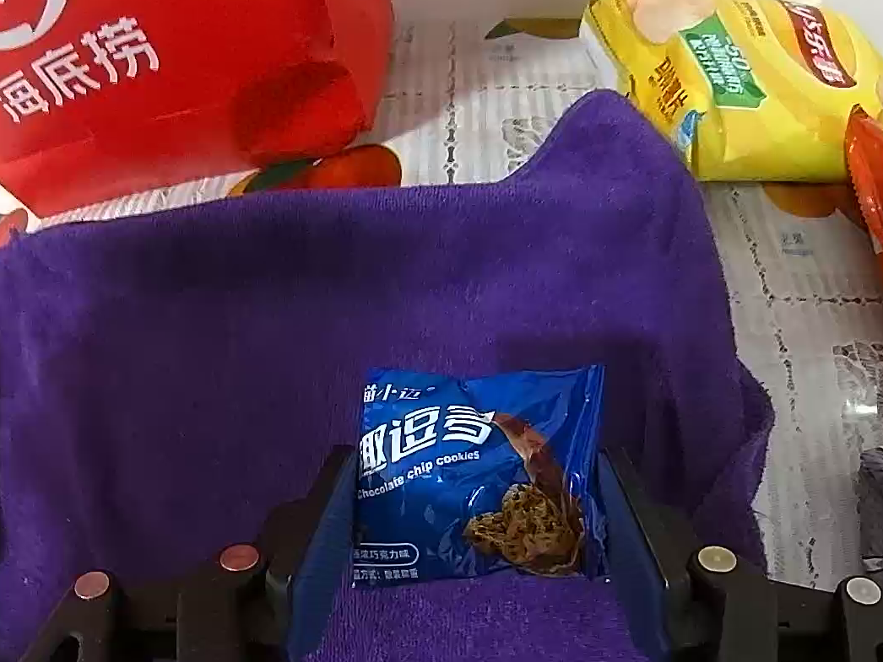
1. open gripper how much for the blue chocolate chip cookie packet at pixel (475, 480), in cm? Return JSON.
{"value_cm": 5.0}
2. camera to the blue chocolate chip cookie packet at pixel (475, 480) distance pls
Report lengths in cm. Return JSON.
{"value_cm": 10.2}
